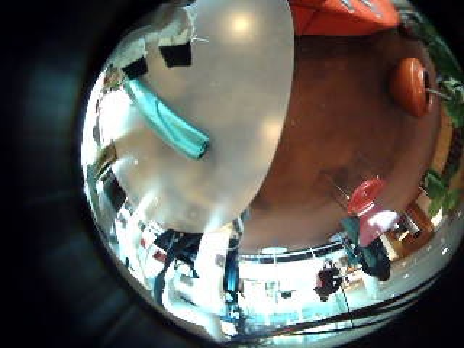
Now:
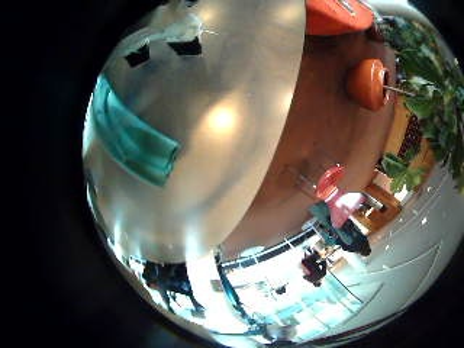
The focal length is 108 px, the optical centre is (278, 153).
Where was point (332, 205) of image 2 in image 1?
[364, 220]
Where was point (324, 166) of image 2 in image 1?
[363, 177]
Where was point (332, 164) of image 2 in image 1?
[372, 176]
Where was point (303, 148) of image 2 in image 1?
[343, 155]
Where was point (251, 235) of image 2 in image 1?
[277, 234]
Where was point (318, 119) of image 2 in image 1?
[360, 125]
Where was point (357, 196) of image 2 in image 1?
[392, 215]
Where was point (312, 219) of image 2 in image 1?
[342, 233]
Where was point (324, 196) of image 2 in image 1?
[357, 209]
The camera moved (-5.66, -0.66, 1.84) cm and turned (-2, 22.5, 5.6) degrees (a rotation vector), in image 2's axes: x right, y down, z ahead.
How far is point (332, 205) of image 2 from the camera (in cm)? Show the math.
Match in image 1: (364, 220)
Lens distortion: too large to triangulate
Estimated depth ≈ 105.1 cm
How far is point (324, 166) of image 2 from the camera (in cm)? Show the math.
Match in image 1: (363, 177)
Lens distortion: too large to triangulate
Estimated depth ≈ 163.0 cm
